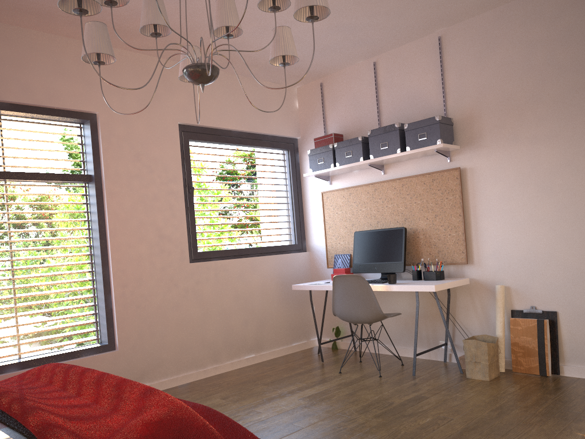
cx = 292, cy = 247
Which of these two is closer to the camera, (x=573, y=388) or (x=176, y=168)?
(x=573, y=388)

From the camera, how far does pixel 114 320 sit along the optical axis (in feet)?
13.5

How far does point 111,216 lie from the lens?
13.5 feet

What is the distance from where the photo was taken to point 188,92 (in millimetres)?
4702

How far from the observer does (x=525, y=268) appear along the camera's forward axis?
4.01 meters

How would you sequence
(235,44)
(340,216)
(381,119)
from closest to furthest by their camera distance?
(235,44) → (381,119) → (340,216)

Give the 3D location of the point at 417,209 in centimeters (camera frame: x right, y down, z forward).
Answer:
(114, -35, 462)

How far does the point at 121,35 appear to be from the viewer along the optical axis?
4005 millimetres

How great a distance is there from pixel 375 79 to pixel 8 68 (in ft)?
10.3

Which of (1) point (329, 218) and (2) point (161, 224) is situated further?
(1) point (329, 218)

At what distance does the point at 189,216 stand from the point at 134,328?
3.75 feet

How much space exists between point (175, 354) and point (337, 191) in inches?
90.5

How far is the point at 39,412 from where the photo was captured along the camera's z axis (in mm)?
1794

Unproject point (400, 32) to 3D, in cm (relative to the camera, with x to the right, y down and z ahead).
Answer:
(93, -186, 438)

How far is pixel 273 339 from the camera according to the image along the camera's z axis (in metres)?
5.27

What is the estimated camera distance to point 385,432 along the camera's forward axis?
3004 mm

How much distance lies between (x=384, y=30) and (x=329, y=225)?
1995 millimetres

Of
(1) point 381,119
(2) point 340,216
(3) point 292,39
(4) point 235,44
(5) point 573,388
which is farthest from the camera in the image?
(2) point 340,216

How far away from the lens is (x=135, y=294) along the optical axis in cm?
424

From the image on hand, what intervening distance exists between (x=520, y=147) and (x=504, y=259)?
2.96 ft

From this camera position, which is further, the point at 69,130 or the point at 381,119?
the point at 381,119

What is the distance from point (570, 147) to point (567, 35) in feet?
2.65

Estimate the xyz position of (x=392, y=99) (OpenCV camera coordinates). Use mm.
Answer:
(950, -1404, 4795)
